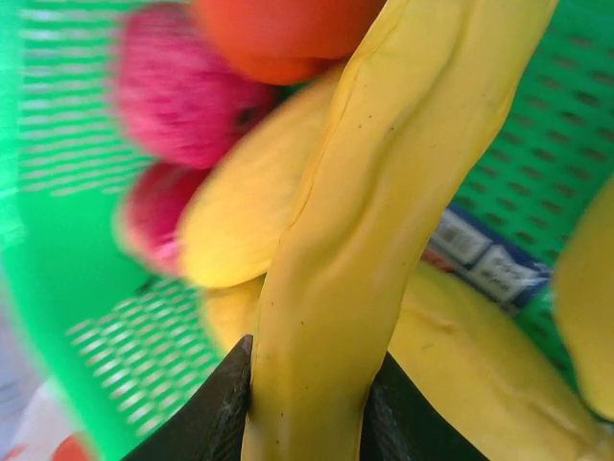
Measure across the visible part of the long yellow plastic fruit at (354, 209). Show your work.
Actual size ≈ 2.9 cm
Opposite edges: (300, 186), (426, 241)
Size in pixels = √((426 − 300)² + (241 − 186)²) = 137 px
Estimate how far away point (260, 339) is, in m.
0.081
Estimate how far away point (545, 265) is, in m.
0.131
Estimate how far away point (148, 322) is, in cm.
20.2
